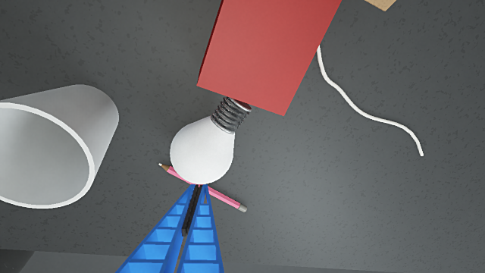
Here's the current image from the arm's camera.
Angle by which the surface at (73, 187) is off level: 82°
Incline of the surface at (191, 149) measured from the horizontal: 40°
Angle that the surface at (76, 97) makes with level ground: 82°
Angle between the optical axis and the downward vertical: 28°
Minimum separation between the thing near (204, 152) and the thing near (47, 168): 5 cm
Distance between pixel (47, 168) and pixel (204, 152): 12 cm
